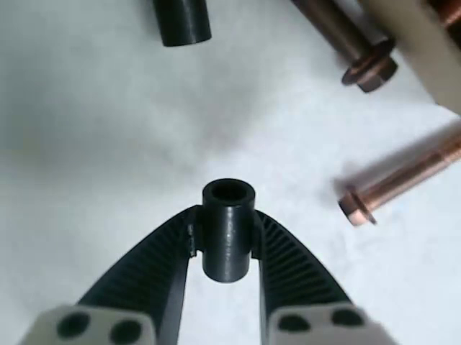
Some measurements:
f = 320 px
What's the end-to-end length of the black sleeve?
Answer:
40 mm.
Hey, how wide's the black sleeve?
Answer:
27 mm.
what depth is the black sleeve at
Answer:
116 mm.
